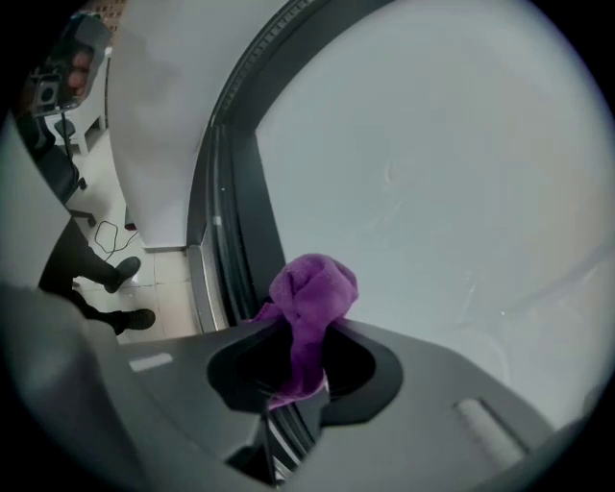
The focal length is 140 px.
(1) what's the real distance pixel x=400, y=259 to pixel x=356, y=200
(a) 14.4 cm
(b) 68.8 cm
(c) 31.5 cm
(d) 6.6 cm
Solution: d
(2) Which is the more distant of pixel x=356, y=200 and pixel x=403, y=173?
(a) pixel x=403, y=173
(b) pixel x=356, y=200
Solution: b
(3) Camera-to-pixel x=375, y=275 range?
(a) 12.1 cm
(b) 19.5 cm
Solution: a
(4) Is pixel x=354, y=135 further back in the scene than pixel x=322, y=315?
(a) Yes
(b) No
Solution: a
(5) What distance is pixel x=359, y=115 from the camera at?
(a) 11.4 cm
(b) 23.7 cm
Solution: a
